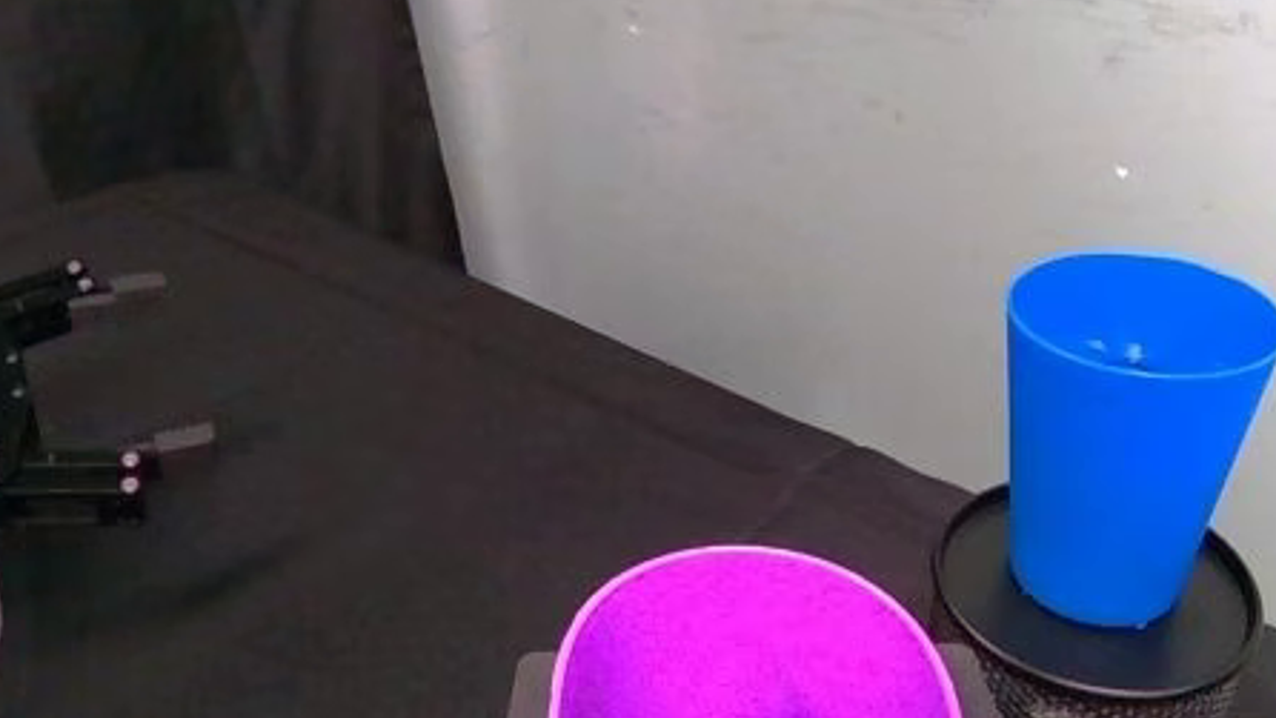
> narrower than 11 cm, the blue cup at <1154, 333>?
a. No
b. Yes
b.
